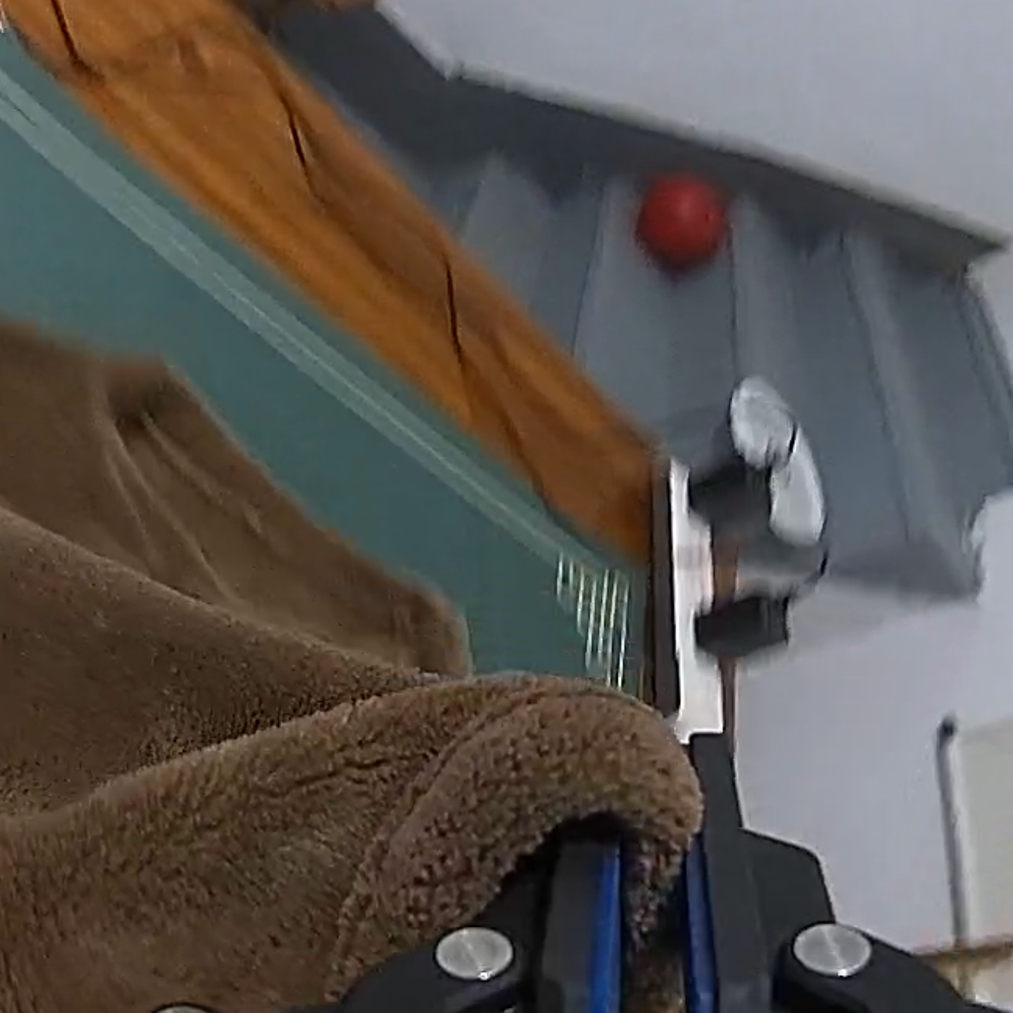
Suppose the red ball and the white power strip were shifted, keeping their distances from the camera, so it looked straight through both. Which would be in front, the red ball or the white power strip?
The white power strip.

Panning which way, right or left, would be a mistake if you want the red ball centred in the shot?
Left.

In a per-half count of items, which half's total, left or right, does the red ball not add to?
Left.

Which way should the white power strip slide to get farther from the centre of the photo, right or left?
Right.

